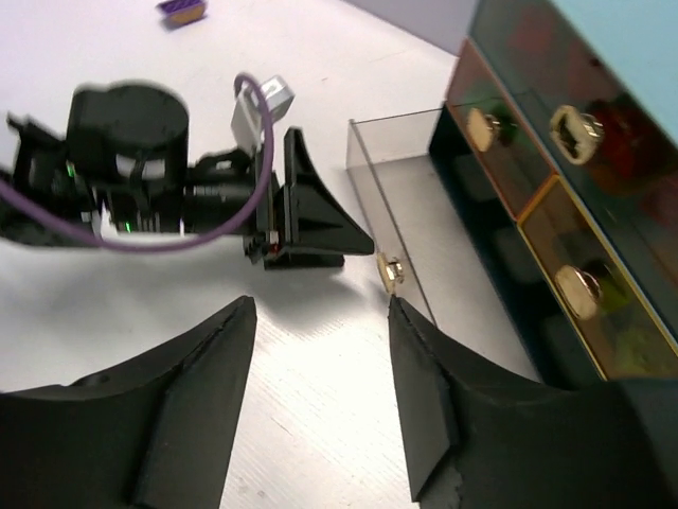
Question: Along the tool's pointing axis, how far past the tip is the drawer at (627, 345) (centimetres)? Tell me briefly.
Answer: 5.2 centimeters.

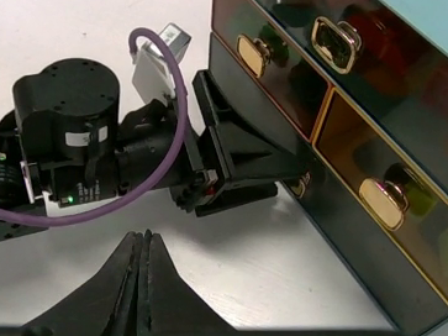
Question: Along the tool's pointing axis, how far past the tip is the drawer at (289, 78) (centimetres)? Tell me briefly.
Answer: 23.5 centimeters.

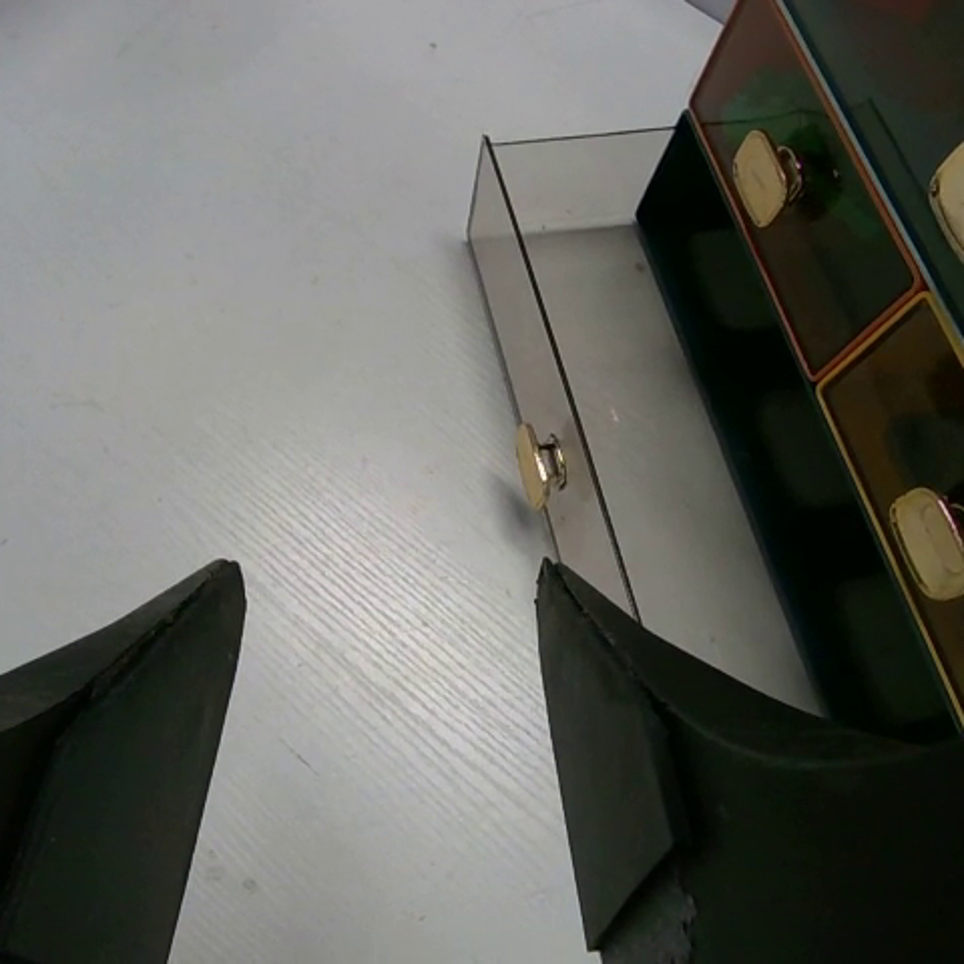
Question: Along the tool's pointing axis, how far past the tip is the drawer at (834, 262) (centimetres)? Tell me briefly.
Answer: 18.8 centimeters.

